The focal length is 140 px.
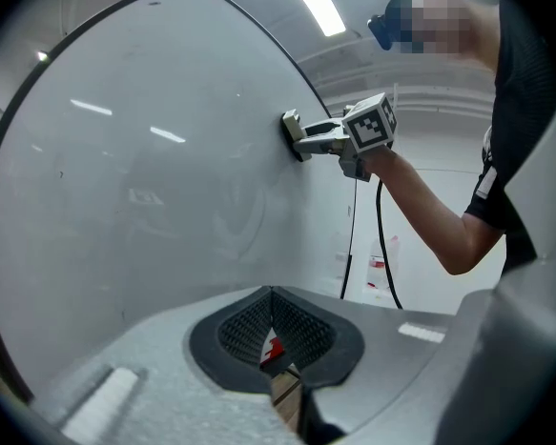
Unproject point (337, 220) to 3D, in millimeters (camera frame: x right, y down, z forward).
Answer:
(257, -7, 605)

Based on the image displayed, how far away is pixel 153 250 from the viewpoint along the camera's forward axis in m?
0.130

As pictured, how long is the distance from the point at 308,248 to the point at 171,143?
387mm

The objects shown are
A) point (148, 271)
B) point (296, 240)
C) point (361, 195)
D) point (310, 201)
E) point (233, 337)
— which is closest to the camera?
point (233, 337)

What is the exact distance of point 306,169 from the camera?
0.374 metres

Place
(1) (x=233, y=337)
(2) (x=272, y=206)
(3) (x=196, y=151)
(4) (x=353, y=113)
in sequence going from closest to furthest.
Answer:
(1) (x=233, y=337), (3) (x=196, y=151), (4) (x=353, y=113), (2) (x=272, y=206)

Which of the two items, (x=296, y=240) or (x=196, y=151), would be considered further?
(x=296, y=240)

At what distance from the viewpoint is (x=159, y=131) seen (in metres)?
0.119

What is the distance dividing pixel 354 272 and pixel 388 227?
0.567 m

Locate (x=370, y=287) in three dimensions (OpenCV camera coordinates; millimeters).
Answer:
(852, 600, 1149)

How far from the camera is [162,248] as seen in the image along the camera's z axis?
0.454ft

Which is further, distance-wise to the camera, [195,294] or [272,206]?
[272,206]

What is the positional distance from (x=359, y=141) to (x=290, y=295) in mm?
252

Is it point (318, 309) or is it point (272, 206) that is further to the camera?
point (272, 206)

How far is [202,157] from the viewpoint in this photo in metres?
0.166

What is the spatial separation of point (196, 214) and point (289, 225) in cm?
20.5

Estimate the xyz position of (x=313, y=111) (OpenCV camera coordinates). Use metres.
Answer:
(0.121, -0.369, 0.398)

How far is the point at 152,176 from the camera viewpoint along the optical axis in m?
0.123

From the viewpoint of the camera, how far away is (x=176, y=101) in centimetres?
12.4

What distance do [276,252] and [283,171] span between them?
0.173 m

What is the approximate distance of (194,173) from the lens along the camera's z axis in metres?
0.160

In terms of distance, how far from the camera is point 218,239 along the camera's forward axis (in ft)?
0.642

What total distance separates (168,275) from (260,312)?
13.3 cm
